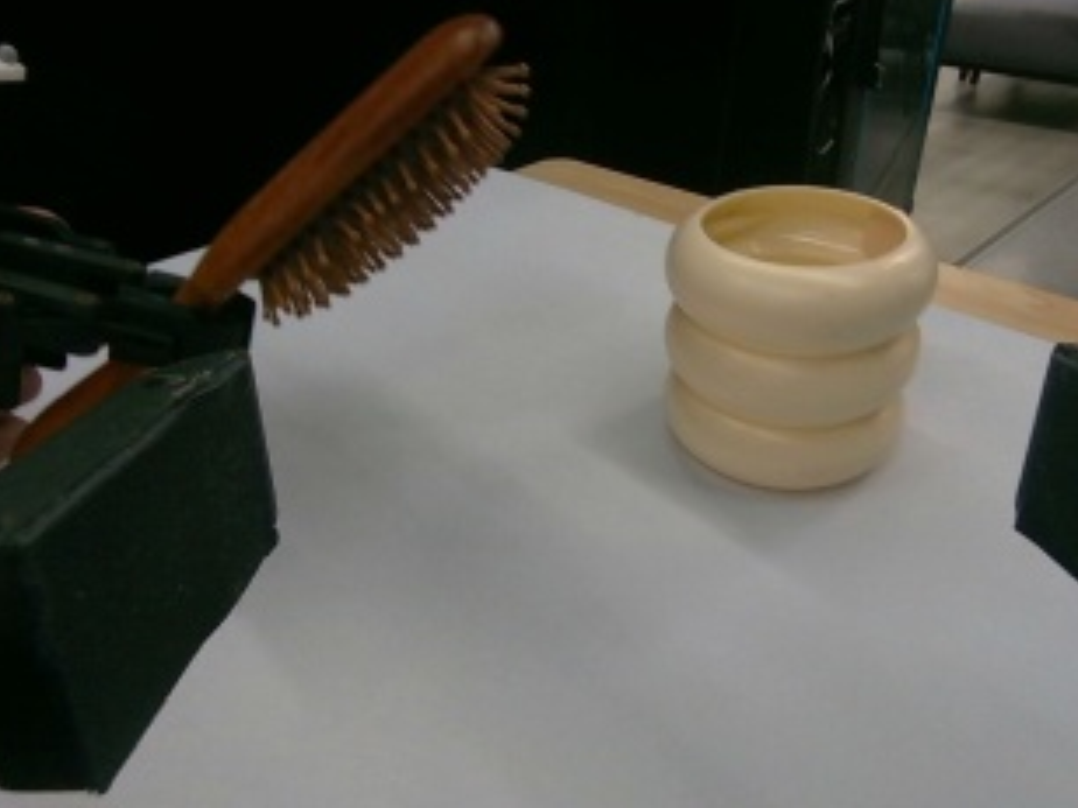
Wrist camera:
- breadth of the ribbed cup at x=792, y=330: 9.7 centimetres
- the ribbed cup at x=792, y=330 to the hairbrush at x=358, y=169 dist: 15.4 centimetres
